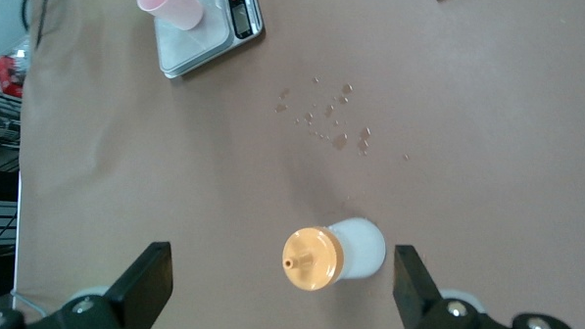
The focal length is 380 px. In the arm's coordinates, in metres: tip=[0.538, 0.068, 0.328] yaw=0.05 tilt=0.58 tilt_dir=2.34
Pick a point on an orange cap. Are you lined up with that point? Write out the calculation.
Orange cap: pixel (312, 252)
Where the gripper would land: (411, 239)
Gap right in the picture ≈ -0.061 m
Gap up in the picture ≈ -0.007 m
Picture right, in the arm's axes = (cos(yaw), sin(yaw)) = (cos(0.05), sin(0.05)) = (0.999, 0.050)
Picture up, in the arm's axes = (-sin(yaw), cos(yaw)) = (-0.050, 0.999)
Move = gap right × picture right + gap up × picture up = -0.061 × (0.999, 0.050) + (-0.007) × (-0.050, 0.999) = (-0.061, -0.010) m
Goal = tip + move = (0.538, 0.068) + (-0.061, -0.010) = (0.477, 0.058) m
Length of the move = √((-0.061)² + (-0.010)²) = 0.062 m
Lined up (within 0.02 m)? 0.062 ≥ 0.02, so no
